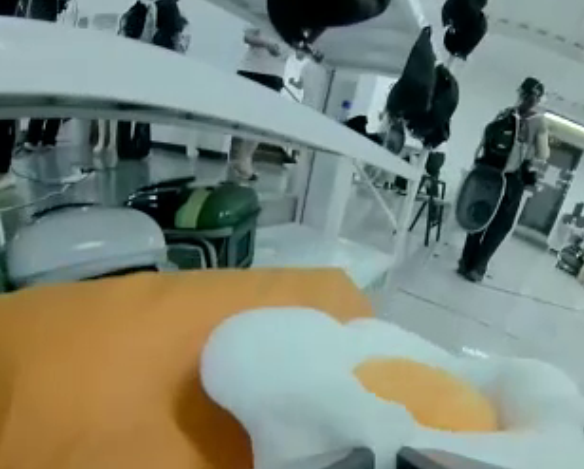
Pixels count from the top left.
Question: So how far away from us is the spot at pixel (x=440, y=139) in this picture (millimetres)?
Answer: 1132mm

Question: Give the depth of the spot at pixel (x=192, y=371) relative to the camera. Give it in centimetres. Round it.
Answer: 22cm

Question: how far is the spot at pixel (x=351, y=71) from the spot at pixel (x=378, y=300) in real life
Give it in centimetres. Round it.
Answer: 115cm

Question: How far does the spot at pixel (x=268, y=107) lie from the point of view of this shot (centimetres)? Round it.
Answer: 41cm

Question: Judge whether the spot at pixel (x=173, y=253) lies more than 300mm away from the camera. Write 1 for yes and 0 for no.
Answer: 1

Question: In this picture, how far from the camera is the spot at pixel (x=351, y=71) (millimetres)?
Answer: 1403mm

